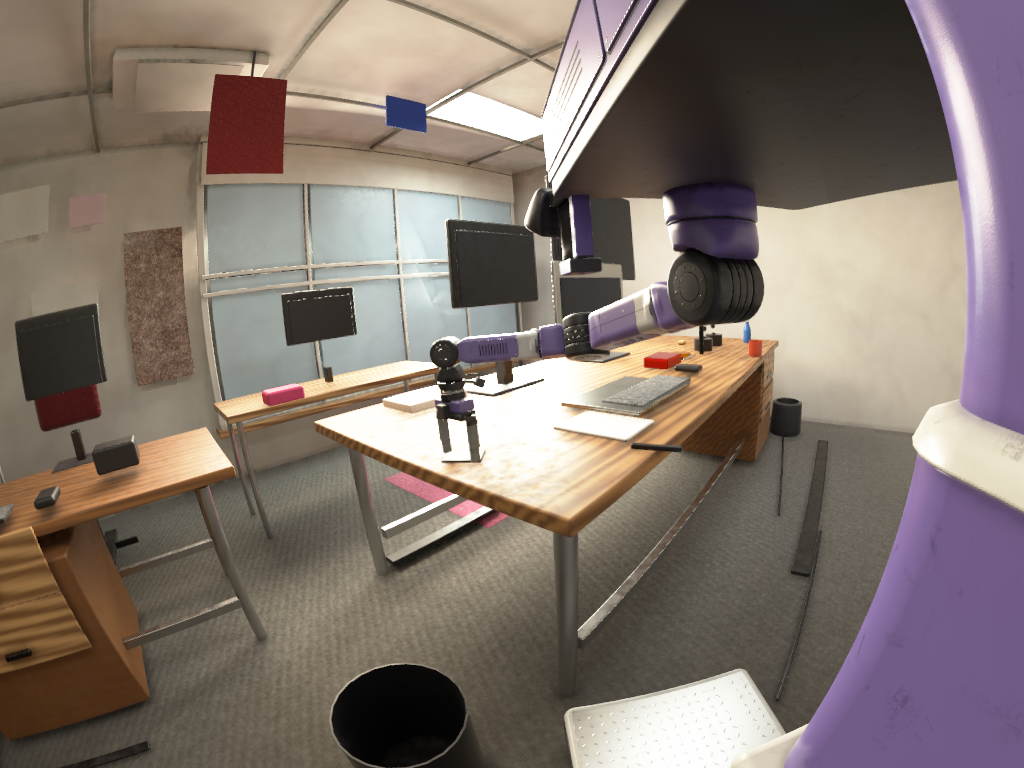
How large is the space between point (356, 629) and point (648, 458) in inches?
50.20

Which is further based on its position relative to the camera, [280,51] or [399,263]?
[399,263]

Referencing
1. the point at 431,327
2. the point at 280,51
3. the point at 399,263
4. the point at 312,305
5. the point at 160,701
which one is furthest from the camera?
the point at 431,327

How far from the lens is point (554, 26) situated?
1.76 metres

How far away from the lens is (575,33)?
313 millimetres

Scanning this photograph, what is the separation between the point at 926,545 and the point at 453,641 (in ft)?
5.21

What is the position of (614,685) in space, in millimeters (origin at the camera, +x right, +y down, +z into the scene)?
(324, 952, 1085)

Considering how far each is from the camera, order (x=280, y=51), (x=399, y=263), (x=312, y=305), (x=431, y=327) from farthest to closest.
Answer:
(x=431, y=327), (x=399, y=263), (x=312, y=305), (x=280, y=51)

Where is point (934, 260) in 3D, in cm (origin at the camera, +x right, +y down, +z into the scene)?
(341.6, -99.8, 212.3)

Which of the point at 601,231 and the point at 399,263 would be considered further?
the point at 399,263

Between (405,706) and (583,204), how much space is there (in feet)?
4.09

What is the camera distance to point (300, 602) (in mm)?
1529

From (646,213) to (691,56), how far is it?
13.607 ft

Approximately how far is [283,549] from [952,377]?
496.8cm

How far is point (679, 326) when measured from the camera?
0.66 metres

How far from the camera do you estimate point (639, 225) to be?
155.45 inches

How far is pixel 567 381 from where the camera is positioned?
79.27 inches

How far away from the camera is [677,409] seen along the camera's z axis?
1.42 metres

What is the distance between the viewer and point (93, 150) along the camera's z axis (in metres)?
1.67

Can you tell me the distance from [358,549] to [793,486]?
8.258 feet

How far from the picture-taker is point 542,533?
2068 millimetres

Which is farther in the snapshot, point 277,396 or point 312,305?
point 312,305

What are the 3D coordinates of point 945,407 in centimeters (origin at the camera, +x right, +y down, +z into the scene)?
(13.0, 0.7, 8.0)
